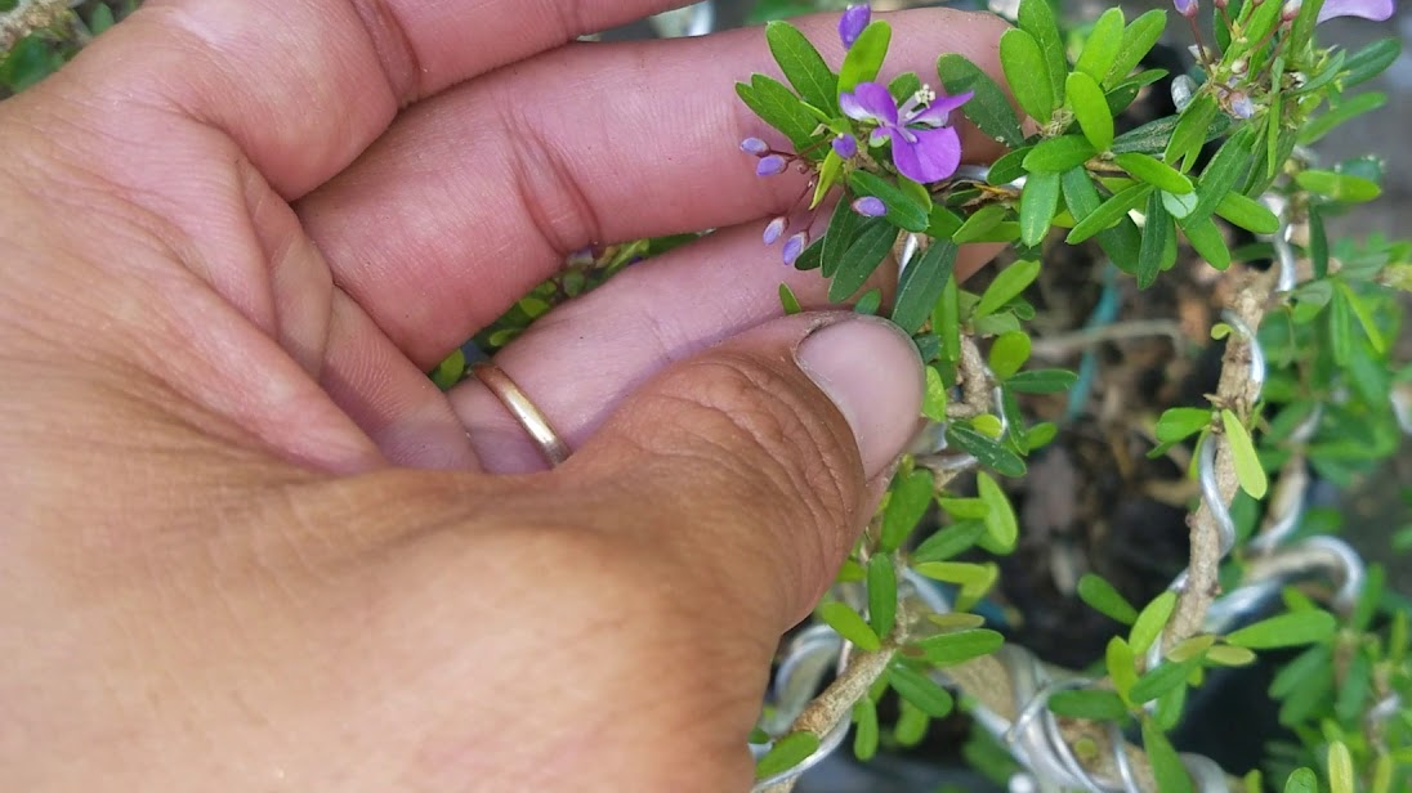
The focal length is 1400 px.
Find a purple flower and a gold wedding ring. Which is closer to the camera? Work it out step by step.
Purple flower: at (911, 129), depth ≈ 14.1 cm
Gold wedding ring: at (523, 411), depth ≈ 17.6 cm
Compare the depths: 14.1 < 17.6
Closer to the camera: purple flower
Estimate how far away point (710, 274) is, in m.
0.19
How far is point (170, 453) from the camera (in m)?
0.14
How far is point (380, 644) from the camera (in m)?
0.12
